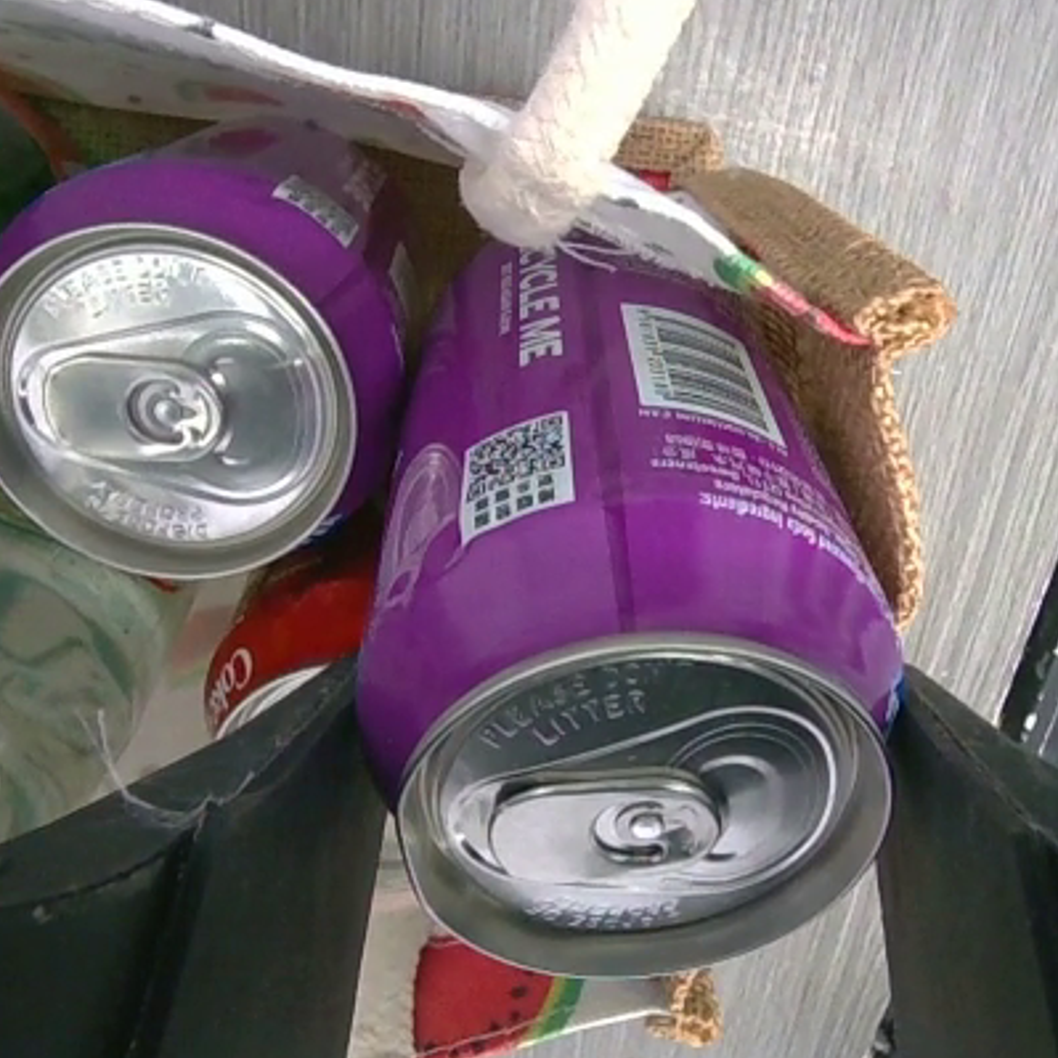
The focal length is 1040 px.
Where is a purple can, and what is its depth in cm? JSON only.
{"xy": [181, 377], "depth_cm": 14.6}
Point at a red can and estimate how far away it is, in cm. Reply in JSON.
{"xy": [306, 605], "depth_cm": 17.8}
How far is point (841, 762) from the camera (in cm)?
11.7
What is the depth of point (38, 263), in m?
0.14
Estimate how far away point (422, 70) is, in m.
0.24
